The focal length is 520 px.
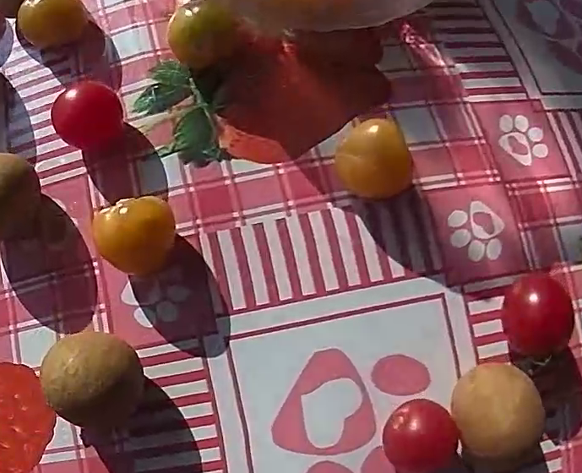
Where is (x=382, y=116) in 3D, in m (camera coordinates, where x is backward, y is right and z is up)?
(-0.161, 0.030, 0.039)

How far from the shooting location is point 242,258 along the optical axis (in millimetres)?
146

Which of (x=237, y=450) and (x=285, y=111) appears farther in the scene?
(x=285, y=111)

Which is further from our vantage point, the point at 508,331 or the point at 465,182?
the point at 465,182

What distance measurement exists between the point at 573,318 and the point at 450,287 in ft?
0.124

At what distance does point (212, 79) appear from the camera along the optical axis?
162 mm

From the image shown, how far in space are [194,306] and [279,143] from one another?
0.056 m

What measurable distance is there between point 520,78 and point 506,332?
0.304ft

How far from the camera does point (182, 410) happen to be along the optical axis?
13.3 cm

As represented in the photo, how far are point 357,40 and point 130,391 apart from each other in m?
0.133

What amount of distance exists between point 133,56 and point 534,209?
13.8 cm

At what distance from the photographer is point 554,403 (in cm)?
14.0

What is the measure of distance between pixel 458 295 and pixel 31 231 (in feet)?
0.423

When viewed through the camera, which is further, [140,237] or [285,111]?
[285,111]

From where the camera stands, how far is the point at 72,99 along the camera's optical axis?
5.47 inches

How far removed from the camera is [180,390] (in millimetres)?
135

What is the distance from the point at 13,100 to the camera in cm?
15.9

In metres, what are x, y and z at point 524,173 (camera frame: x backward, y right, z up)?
(-0.160, 0.078, 0.024)

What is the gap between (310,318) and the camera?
14.2cm

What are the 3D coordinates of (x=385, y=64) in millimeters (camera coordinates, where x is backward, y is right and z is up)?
(-167, 34, 58)

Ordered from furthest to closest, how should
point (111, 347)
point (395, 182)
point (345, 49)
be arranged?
1. point (345, 49)
2. point (395, 182)
3. point (111, 347)

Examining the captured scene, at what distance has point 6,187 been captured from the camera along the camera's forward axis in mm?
127

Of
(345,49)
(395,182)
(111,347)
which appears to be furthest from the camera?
(345,49)
